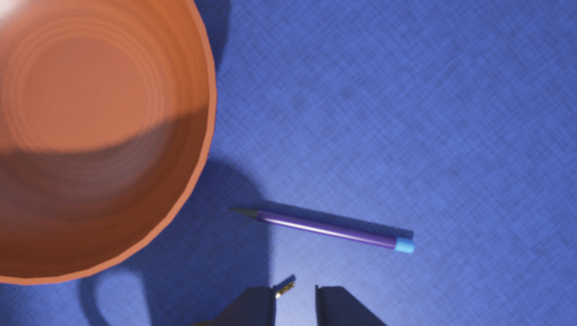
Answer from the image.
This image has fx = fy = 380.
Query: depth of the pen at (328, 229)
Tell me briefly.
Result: 22.8 centimetres from the camera.
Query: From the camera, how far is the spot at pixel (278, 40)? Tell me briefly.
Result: It's about 22.6 centimetres away.
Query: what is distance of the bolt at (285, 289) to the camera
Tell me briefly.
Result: About 23.6 centimetres.
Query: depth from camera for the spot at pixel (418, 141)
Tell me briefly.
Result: Estimated at 23.0 centimetres.
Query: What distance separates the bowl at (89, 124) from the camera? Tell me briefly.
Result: Estimated at 22.9 centimetres.
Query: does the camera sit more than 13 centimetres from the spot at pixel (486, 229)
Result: Yes
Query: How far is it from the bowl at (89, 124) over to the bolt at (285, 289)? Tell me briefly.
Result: About 15.5 centimetres apart.
